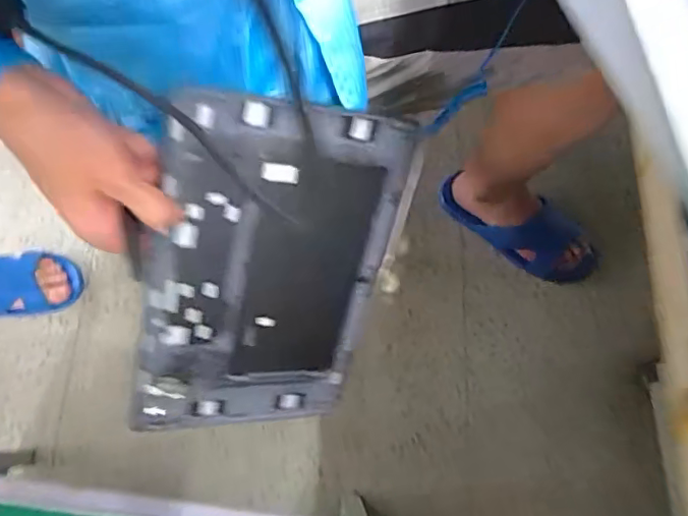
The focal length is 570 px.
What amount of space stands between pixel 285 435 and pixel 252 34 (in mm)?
624

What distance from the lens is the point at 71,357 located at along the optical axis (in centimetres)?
85.9

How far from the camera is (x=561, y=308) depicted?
2.861 feet

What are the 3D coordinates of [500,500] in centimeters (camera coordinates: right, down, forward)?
(21.5, 33.3, 80.8)

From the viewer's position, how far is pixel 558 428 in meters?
0.827

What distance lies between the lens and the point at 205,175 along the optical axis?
34.6cm

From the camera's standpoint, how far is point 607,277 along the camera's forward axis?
85.3 centimetres

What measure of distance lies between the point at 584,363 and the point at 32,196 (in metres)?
0.933

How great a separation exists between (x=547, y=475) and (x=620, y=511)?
0.096 meters

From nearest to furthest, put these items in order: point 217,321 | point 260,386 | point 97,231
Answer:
point 97,231 < point 217,321 < point 260,386

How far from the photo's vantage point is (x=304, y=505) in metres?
0.808

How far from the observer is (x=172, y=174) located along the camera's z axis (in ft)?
1.106

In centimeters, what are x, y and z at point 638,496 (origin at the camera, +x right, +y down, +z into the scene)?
(38.8, 31.3, 78.0)

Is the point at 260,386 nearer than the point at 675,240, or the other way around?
the point at 675,240

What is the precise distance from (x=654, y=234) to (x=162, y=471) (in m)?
0.787

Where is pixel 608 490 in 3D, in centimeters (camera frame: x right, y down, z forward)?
(35.4, 31.1, 79.2)

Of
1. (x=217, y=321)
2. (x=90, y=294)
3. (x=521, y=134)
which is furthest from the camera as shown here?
(x=90, y=294)

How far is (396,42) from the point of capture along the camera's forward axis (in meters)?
0.401

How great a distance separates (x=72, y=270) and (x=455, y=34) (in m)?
0.722

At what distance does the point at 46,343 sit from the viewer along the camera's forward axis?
87.0 centimetres

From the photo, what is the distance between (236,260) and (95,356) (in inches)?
22.88

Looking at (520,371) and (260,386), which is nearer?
(260,386)
